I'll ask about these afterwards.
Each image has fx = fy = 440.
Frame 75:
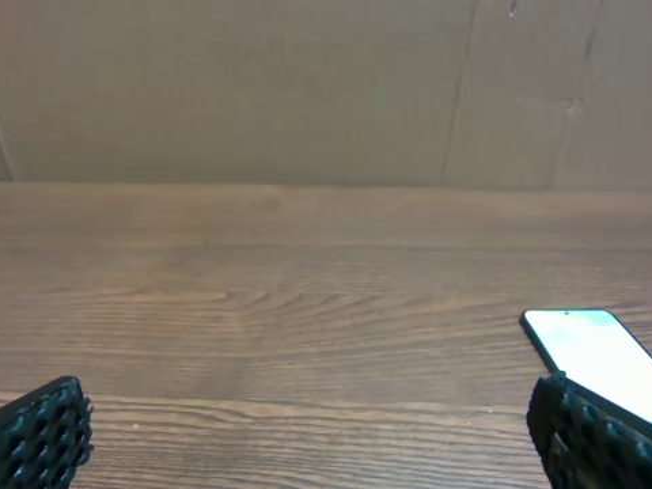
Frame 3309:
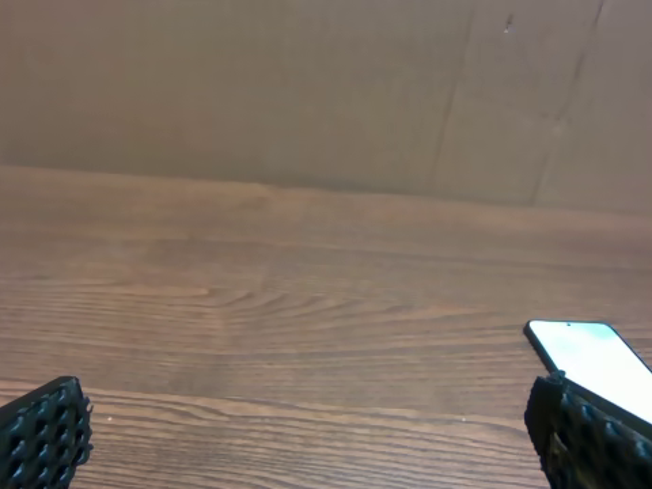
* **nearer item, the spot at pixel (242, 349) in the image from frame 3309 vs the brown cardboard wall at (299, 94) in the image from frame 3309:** The spot at pixel (242, 349) in the image from frame 3309
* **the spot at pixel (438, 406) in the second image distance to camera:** 309 mm
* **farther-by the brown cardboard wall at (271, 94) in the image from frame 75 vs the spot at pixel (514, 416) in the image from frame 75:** 272 mm
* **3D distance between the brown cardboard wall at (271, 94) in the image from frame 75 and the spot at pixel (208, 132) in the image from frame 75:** 102 mm
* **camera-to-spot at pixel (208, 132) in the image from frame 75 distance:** 596 mm
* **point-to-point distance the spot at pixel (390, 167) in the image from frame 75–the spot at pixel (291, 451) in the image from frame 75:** 434 mm
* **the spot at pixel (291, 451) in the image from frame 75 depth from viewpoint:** 267 mm
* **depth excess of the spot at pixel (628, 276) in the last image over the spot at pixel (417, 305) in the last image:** 81 mm
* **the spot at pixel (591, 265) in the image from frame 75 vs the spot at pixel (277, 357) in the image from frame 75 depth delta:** 122 mm
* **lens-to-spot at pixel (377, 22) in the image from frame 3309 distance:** 524 mm
